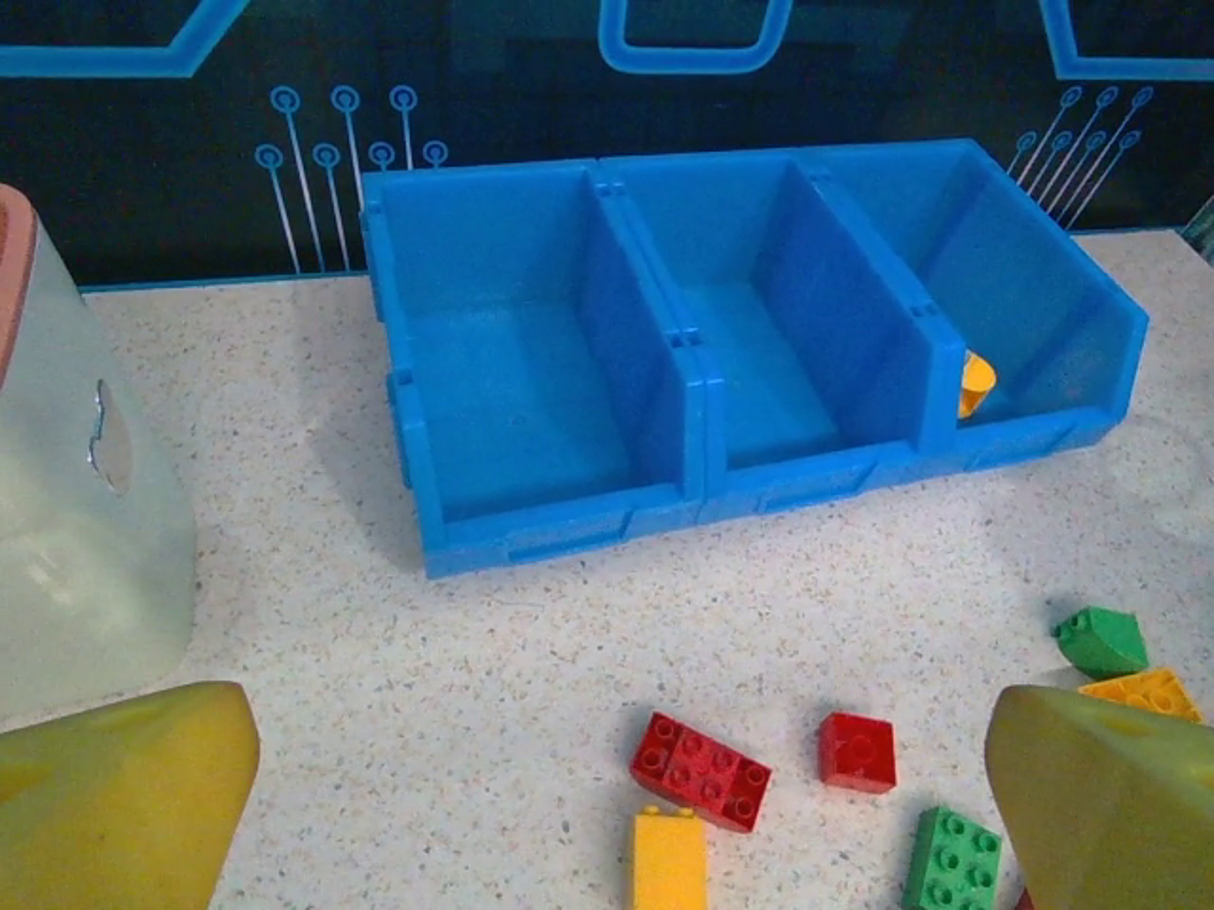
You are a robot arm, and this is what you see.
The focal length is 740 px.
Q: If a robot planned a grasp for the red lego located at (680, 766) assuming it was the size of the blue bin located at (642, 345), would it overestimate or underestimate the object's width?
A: Overestimate
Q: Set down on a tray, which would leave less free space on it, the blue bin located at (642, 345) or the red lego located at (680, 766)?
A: The blue bin
